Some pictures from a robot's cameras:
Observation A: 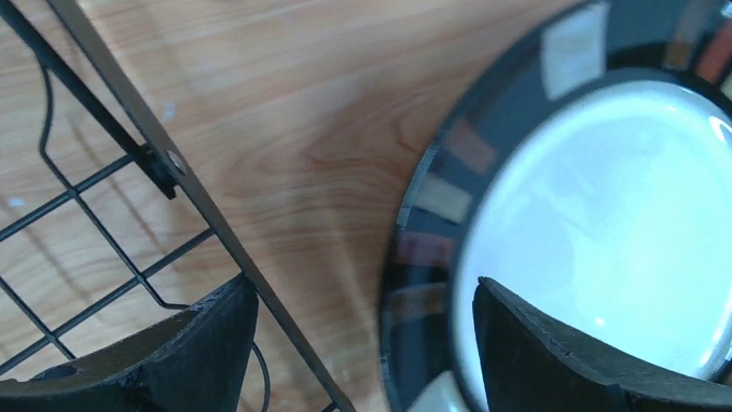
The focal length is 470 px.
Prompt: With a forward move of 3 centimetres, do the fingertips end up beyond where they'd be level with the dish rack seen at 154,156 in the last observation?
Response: No.

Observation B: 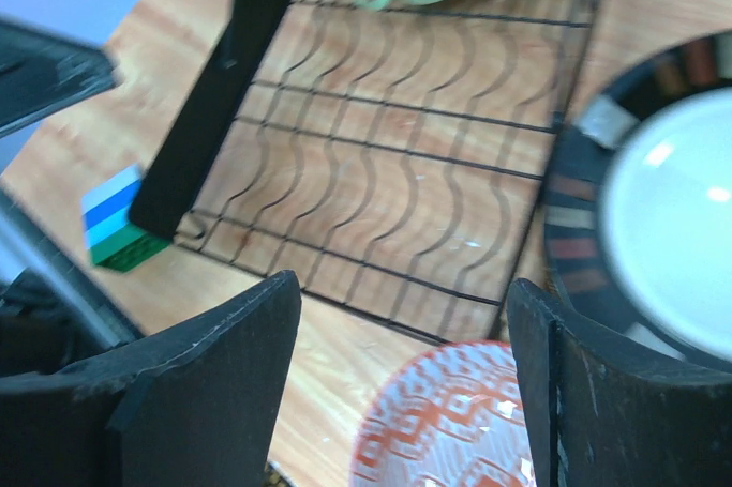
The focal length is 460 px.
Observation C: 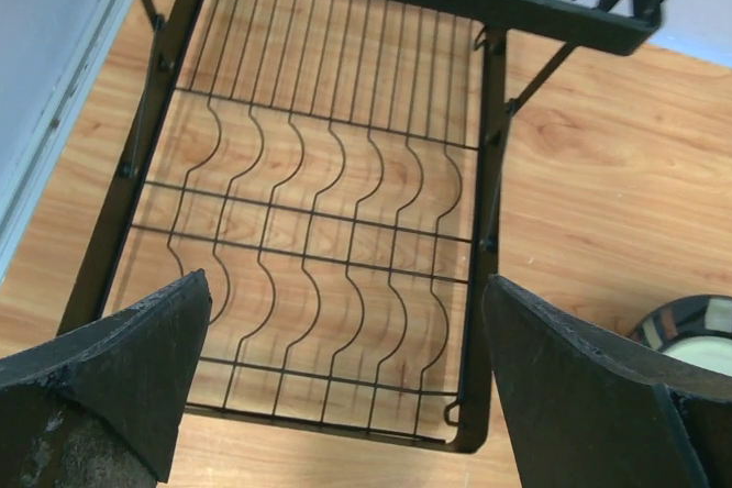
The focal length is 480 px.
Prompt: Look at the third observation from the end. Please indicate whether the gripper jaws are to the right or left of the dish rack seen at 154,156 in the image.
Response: right

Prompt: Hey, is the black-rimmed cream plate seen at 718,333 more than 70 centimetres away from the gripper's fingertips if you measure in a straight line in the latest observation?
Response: No.

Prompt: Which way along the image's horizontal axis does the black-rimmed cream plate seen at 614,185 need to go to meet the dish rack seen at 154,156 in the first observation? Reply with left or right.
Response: left

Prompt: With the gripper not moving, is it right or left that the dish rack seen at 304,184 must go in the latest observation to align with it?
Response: right

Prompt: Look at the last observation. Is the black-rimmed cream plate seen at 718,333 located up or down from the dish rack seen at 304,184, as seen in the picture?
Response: down

